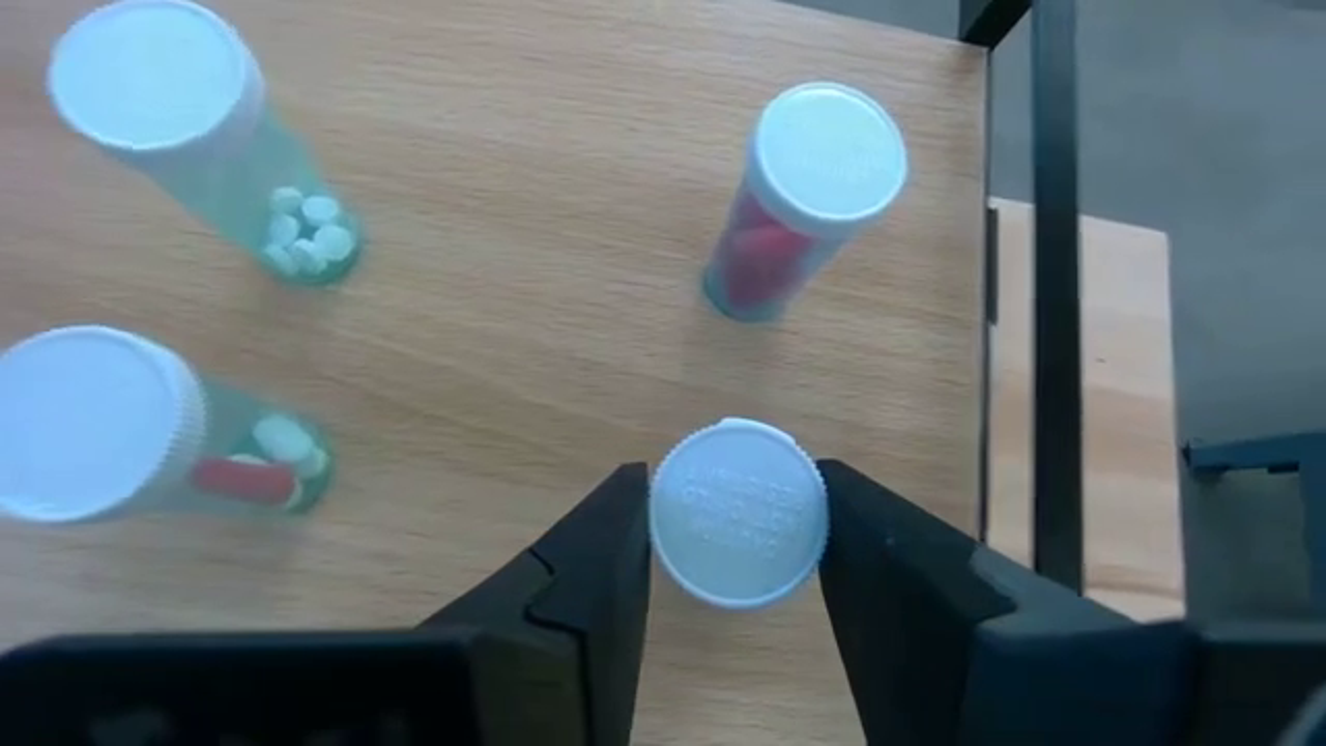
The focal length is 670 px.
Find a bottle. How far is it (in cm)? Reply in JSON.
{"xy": [154, 75], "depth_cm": 9.9}
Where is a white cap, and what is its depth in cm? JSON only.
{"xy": [738, 498], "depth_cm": 9.7}
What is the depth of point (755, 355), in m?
0.167
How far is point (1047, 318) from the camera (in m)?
0.137
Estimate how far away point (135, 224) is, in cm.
15.6
